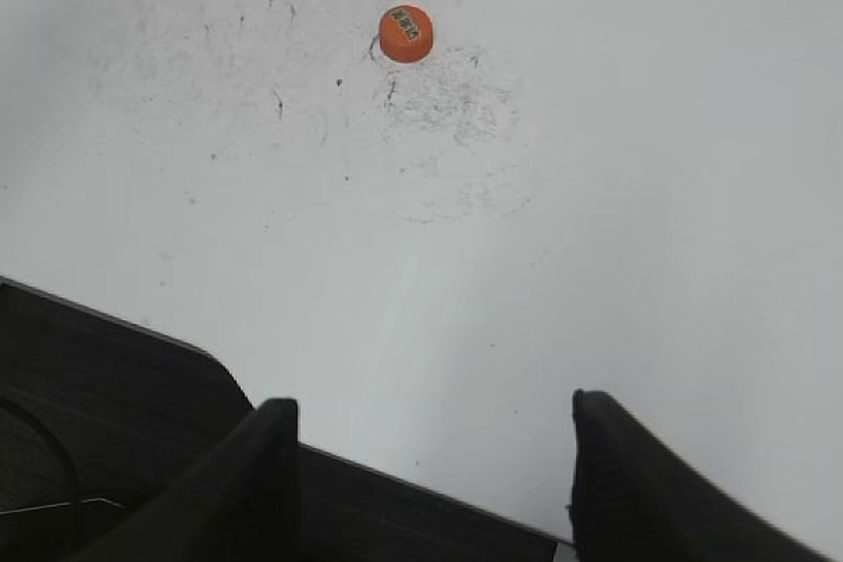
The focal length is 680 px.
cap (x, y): [406, 31]
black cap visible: no
